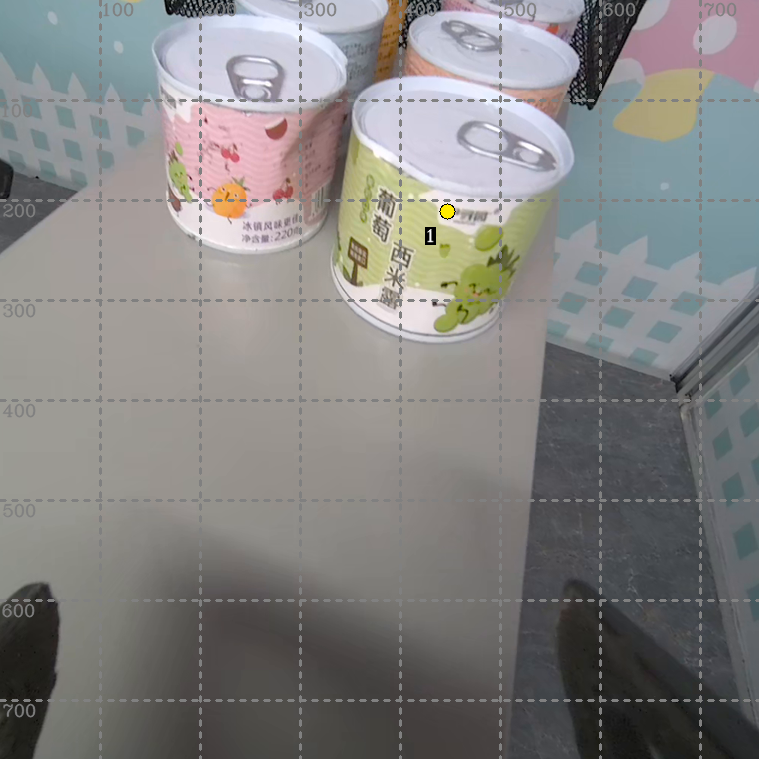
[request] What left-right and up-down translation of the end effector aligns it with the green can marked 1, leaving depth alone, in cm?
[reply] 4.6 centimeters to the right and 4.8 centimeters up to line up with the green can marked 1.
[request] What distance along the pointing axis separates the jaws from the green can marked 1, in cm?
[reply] That'd be 9.2 centimeters.
